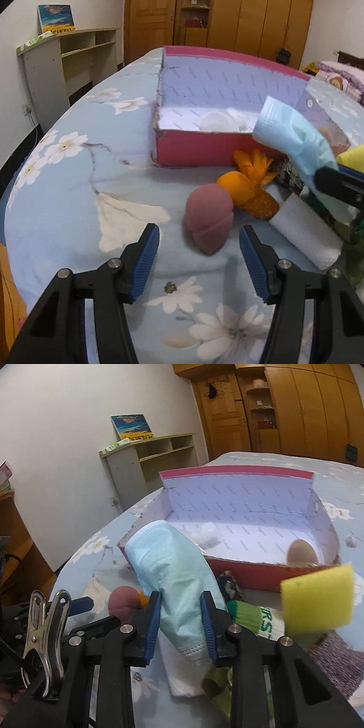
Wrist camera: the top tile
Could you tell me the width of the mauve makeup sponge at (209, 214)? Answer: About 1.4 in
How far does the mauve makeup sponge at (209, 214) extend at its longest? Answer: About 2.1 in
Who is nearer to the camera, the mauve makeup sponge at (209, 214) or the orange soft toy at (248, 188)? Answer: The mauve makeup sponge
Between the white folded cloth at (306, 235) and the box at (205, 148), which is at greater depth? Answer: The box
